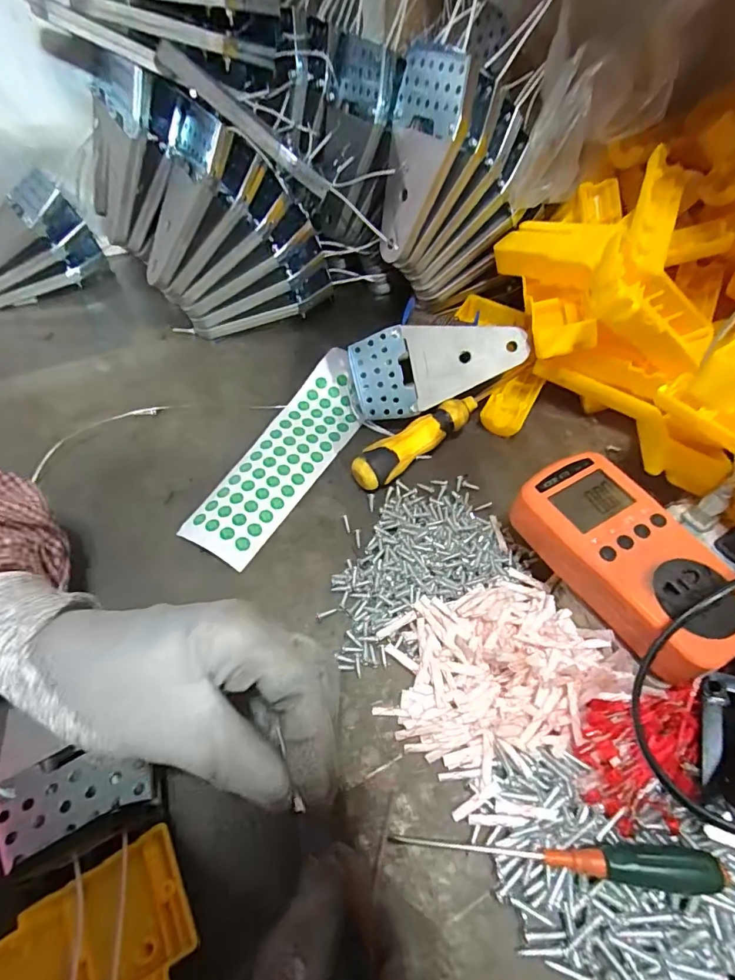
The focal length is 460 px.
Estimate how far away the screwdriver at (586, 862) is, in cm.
20.9
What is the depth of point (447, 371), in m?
0.359
